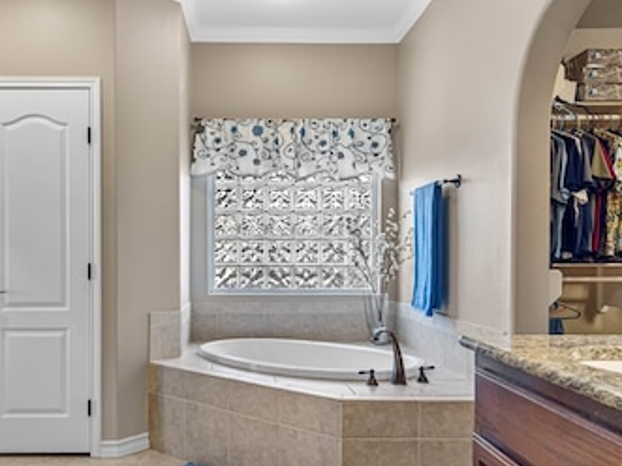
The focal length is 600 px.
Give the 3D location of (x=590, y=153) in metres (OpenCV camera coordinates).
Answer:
(1.31, -0.37, 3.06)

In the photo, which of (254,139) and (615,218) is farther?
(254,139)

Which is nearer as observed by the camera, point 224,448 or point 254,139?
point 224,448

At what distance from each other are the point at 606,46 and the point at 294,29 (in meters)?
1.97

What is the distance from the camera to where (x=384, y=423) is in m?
2.64

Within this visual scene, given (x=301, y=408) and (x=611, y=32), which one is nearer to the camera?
(x=301, y=408)

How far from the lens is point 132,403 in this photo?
10.8 feet

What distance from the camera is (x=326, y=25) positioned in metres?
4.31

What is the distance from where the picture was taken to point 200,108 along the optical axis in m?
4.31

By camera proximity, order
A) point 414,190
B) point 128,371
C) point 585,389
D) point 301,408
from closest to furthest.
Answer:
1. point 585,389
2. point 301,408
3. point 128,371
4. point 414,190

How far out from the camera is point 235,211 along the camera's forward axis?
4341mm

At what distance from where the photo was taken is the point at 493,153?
2.84 metres

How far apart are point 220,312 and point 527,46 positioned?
103 inches

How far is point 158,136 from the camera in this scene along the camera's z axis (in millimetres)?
3435

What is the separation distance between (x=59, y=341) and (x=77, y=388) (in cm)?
28

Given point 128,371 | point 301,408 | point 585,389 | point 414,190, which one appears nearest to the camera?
point 585,389

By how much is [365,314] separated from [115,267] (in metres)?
1.87

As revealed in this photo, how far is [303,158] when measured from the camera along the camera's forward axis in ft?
14.2

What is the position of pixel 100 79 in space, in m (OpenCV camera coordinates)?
(-1.18, -0.85, 3.27)

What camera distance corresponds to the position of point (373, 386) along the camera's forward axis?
113 inches

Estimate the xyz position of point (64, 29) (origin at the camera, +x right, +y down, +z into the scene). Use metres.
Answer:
(-1.38, -1.14, 3.26)

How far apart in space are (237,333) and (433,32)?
2308mm

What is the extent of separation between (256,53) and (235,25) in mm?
245
